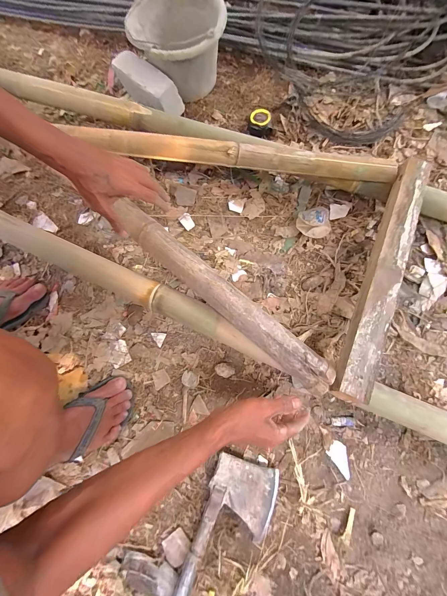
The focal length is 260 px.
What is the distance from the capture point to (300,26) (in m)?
0.76

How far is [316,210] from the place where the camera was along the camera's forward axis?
0.66m

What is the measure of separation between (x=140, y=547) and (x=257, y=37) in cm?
127.3

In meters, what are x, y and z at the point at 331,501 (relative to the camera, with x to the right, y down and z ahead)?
(0.199, 0.375, 0.479)

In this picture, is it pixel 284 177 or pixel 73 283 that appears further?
pixel 284 177

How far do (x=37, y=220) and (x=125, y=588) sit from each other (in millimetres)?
813

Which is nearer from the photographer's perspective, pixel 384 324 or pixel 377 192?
pixel 384 324

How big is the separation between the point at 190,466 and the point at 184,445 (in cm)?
2.5

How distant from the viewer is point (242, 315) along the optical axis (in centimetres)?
47.3

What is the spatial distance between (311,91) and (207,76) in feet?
1.00

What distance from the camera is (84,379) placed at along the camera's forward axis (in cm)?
55.7

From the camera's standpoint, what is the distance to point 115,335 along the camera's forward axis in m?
0.59

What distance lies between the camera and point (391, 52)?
0.77 meters

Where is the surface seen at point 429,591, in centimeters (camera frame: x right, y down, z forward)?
(34.5, 49.1, 43.5)

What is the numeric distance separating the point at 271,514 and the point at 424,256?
2.124ft

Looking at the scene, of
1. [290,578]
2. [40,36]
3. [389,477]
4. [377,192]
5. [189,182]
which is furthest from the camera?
[40,36]

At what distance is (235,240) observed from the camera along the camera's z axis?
0.66 metres

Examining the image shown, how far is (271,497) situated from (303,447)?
0.11m

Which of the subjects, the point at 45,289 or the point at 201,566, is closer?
the point at 201,566

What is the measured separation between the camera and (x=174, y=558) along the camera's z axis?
46.8 centimetres

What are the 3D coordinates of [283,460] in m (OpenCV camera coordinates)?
(0.117, 0.318, 0.510)

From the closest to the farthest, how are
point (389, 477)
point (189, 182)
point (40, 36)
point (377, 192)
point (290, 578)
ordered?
point (290, 578) < point (389, 477) < point (377, 192) < point (189, 182) < point (40, 36)

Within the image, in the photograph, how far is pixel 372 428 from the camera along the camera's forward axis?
524 millimetres
